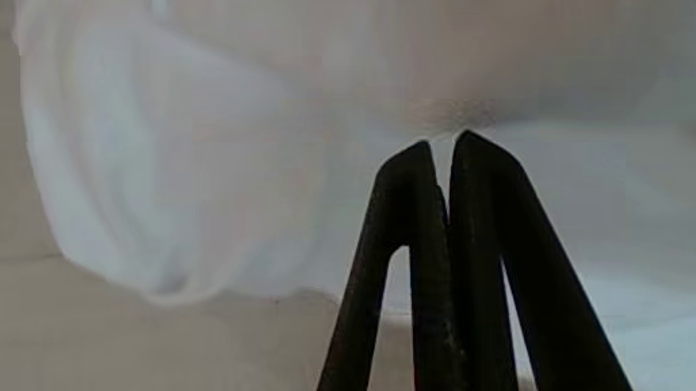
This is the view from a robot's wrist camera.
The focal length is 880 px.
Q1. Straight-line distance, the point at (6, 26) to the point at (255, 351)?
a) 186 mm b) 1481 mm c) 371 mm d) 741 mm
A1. c)

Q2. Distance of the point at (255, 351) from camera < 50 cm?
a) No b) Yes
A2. a)

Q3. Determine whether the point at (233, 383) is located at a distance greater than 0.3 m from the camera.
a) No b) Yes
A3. b)

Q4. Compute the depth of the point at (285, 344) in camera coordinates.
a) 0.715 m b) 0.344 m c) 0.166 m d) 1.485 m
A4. a)

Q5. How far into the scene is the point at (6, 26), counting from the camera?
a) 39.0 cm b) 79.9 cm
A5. b)

